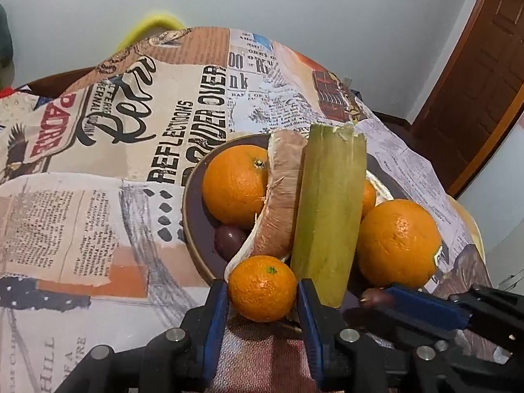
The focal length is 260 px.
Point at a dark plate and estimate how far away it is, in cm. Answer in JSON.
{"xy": [199, 224], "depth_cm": 16.9}
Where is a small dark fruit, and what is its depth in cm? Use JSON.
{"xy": [230, 237], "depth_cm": 16.2}
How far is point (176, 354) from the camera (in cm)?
7.0
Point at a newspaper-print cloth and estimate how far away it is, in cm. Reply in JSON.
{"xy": [62, 254], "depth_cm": 13.1}
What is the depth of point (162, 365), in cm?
6.2
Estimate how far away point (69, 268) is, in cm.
12.7
